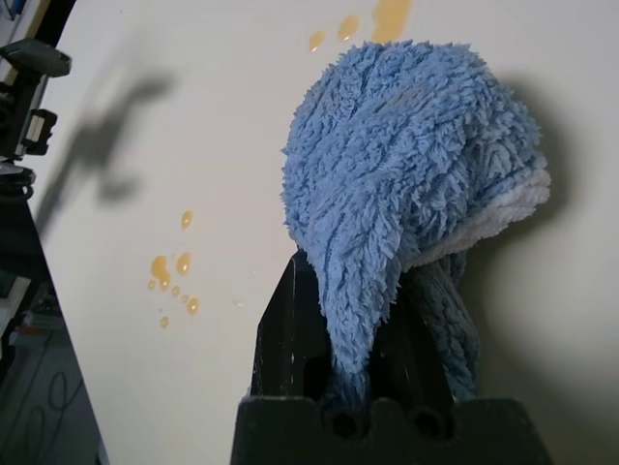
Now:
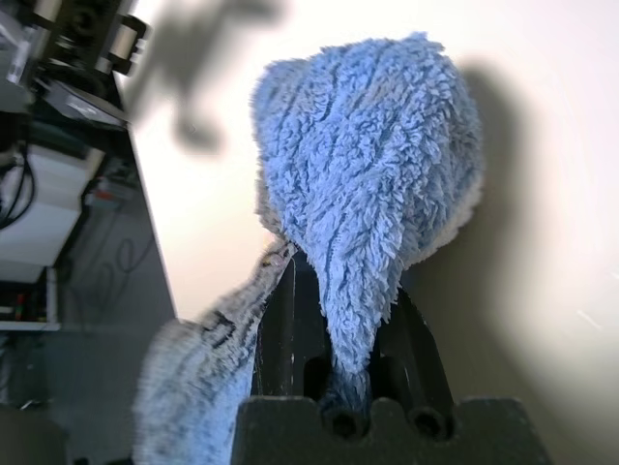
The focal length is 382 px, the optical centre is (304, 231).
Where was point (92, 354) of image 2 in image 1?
out of view
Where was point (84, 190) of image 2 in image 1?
[5, 330]
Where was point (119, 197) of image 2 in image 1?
[47, 328]
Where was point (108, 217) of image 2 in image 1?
[36, 354]
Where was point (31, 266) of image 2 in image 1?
out of view
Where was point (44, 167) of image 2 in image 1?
out of view
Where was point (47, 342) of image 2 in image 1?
out of view
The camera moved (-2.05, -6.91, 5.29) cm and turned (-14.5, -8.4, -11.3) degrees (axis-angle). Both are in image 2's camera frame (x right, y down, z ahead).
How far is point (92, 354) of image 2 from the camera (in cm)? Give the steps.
Match in image 1: out of view, so can't triangulate
Estimated depth: about 203.6 cm
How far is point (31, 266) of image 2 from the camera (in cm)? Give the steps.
Match in image 1: out of view, so can't triangulate
Estimated depth: about 251.2 cm
